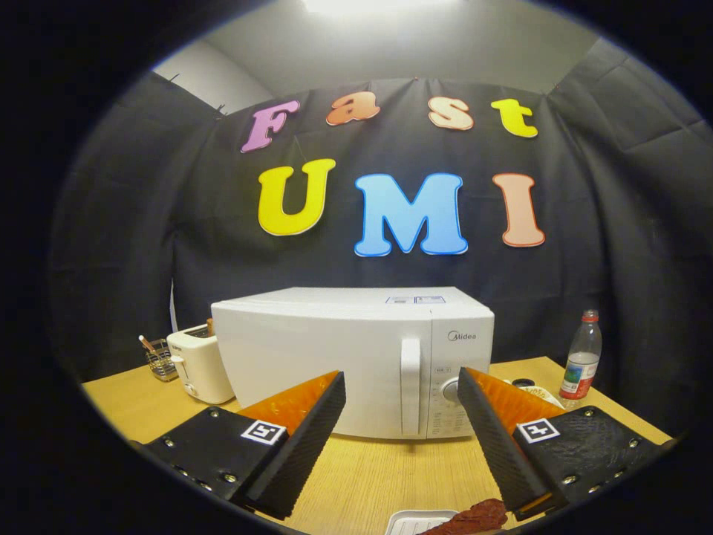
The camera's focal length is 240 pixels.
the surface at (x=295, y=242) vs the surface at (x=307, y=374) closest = surface at (x=307, y=374)
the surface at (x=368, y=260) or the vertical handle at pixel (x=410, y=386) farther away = surface at (x=368, y=260)
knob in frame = YES
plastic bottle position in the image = (x=581, y=361)
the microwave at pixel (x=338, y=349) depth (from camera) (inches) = 10.7
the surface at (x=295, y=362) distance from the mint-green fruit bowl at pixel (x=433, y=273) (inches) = no mint-green fruit bowl in this image
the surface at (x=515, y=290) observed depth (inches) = 23.9
